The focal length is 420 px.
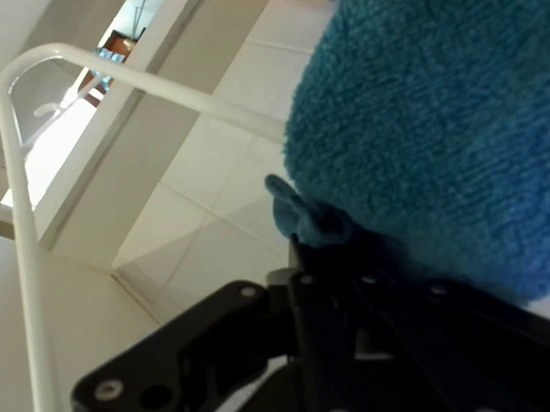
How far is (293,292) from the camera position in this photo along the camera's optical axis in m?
0.12

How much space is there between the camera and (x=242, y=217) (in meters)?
0.47

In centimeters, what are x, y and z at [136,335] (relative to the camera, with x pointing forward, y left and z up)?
(39.3, 13.3, -12.4)

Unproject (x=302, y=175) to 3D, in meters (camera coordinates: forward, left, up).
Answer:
(0.124, -0.008, 0.009)

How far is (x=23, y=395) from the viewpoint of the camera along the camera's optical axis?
21.8 centimetres

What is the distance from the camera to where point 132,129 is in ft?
2.10

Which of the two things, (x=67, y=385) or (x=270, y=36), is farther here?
(x=270, y=36)

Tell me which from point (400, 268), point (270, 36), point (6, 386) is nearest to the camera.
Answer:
point (400, 268)

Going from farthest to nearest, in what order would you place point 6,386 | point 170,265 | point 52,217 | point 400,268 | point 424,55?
point 52,217 > point 170,265 > point 6,386 > point 400,268 > point 424,55

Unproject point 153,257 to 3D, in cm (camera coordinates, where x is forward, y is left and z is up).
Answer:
(51.4, 15.2, -6.4)

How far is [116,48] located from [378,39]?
523.3cm

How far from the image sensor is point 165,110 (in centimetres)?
61.5

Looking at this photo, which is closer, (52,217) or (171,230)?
(171,230)

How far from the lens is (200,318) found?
0.11 m

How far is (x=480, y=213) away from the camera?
0.11 m

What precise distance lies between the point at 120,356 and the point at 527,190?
101 millimetres

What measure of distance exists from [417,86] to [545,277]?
0.188ft

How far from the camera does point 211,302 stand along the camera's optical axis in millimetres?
113

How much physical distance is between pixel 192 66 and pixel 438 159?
1.887ft

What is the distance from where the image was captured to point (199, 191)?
517 mm

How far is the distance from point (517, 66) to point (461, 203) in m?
0.03

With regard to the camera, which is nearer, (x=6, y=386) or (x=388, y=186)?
(x=388, y=186)

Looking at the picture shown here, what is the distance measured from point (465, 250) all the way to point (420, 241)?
1.1cm
